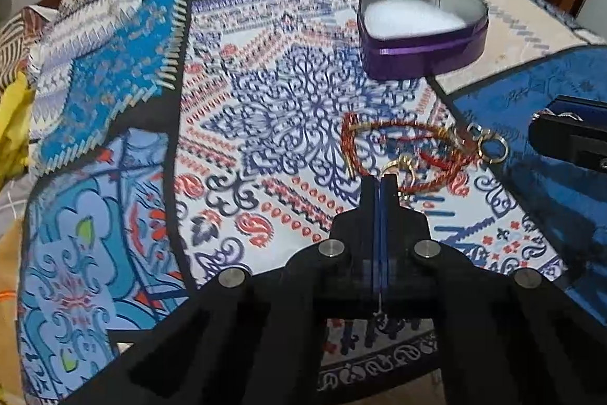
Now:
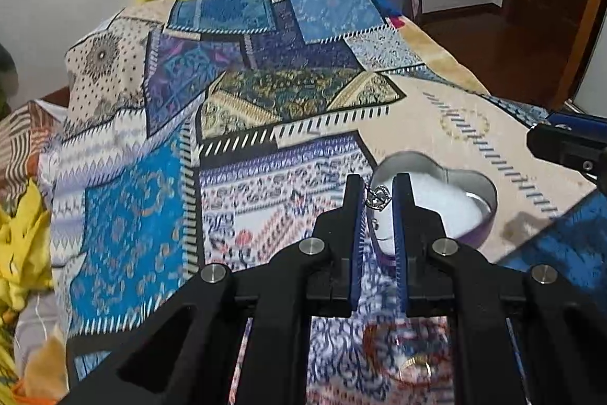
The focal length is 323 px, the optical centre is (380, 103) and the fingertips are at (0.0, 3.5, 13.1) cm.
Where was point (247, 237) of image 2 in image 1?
[231, 50]
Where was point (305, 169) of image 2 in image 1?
out of view
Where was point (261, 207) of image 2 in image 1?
[250, 27]
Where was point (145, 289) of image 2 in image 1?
[117, 96]
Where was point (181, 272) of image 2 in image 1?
[158, 73]
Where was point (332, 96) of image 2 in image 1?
out of view
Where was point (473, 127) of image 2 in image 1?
out of view
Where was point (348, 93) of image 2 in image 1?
out of view
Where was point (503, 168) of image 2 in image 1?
[495, 11]
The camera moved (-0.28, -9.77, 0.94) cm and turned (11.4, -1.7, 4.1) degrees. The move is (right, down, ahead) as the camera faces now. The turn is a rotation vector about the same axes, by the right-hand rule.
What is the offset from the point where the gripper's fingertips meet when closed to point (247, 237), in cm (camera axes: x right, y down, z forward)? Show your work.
Same point in image 1: (231, 50)
Lens distortion: too large to triangulate
Depth by eye ≈ 23.3 cm
Right of the camera ≈ -11.0 cm
Down from the camera ≈ 11.1 cm
From the fingertips = (right, down, depth) - fingertips = (-11.0, 11.1, 23.3) - (0.0, 3.5, 13.1) = (-11.0, 7.6, 10.2) cm
Between the fingers? no
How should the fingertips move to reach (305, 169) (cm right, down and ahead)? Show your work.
Same point in image 1: out of view, so can't triangulate
Depth by eye ≈ 29.5 cm
Right of the camera ≈ -7.1 cm
Down from the camera ≈ 6.2 cm
From the fingertips = (right, down, depth) - fingertips = (-7.1, 6.2, 29.5) - (0.0, 3.5, 13.1) = (-7.1, 2.7, 16.4) cm
Between the fingers? no
